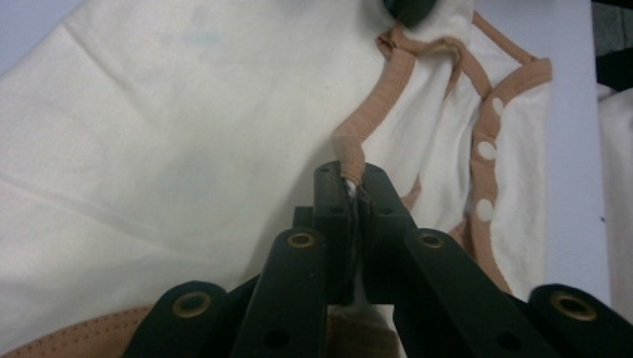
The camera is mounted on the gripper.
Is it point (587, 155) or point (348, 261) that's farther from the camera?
Point (587, 155).

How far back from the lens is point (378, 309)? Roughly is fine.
Roughly 9 cm.

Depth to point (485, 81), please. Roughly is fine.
Roughly 16 cm.

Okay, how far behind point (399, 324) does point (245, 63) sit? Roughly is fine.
Roughly 8 cm.

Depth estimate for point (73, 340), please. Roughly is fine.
Roughly 8 cm.

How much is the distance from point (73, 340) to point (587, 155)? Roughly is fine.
Roughly 21 cm.

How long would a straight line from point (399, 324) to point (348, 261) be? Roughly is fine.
Roughly 2 cm.

